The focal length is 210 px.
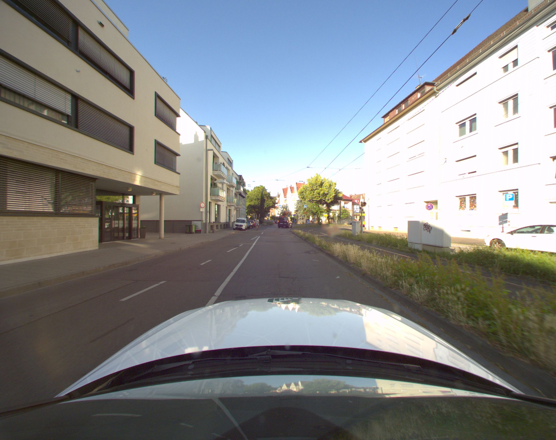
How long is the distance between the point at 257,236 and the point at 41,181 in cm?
1366

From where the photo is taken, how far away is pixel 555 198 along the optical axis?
11704mm

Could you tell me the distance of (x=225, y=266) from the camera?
23.0 ft

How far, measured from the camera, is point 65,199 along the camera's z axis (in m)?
8.49

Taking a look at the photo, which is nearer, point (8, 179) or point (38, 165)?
point (8, 179)

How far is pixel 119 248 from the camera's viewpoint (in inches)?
422

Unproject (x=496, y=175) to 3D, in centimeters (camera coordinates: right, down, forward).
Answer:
(1487, -298, 1439)

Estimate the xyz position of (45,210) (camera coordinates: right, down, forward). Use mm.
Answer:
(-8762, -290, 7717)

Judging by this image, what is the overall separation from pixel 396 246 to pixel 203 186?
18.3 m

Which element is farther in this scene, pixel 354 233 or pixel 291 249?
pixel 354 233

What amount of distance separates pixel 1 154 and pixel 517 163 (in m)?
24.8

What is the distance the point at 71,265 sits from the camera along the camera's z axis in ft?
22.5

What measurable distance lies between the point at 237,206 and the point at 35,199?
31314mm

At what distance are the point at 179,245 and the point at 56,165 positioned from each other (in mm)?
6172

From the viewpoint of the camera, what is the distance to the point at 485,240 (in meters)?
11.1

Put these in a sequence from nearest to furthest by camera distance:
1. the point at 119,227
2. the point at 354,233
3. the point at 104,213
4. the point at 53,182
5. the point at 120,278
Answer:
the point at 120,278, the point at 53,182, the point at 104,213, the point at 119,227, the point at 354,233

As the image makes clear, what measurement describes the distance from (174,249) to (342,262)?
8.46m

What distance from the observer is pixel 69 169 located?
8146 millimetres

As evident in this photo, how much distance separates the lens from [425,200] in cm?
2033

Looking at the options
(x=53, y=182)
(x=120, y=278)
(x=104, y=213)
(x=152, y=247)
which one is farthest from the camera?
(x=104, y=213)

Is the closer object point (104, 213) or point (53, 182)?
point (53, 182)

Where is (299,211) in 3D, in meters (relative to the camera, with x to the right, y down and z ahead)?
(6.92, -2.70, 79.86)

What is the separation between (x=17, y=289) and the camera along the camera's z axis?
15.7 ft
